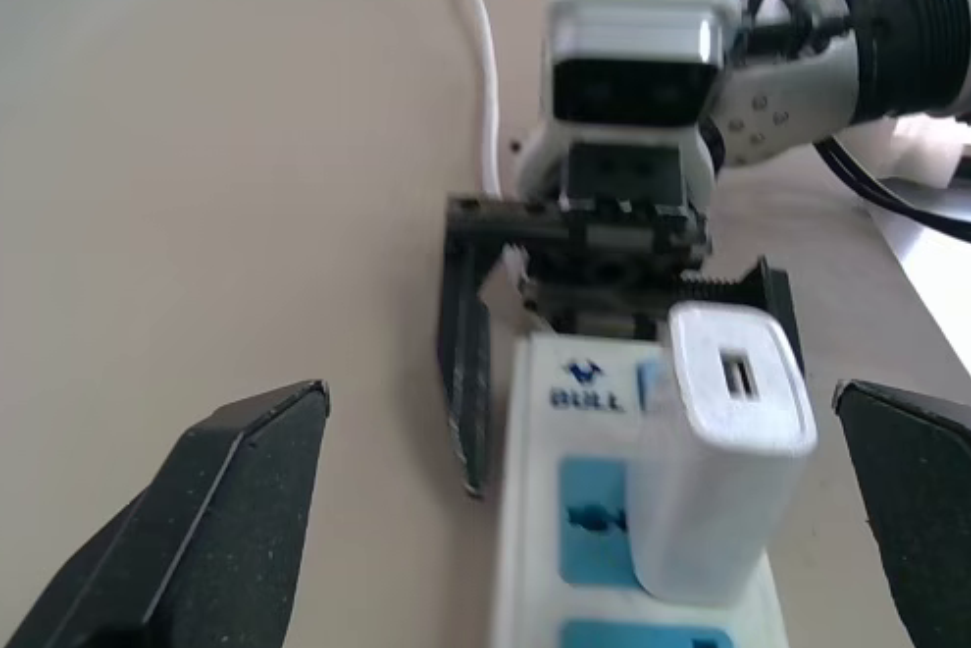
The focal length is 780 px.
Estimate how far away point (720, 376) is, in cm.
13.5
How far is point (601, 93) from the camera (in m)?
0.20
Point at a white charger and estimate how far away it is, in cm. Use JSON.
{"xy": [726, 446], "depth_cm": 12.3}
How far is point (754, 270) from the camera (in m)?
0.23
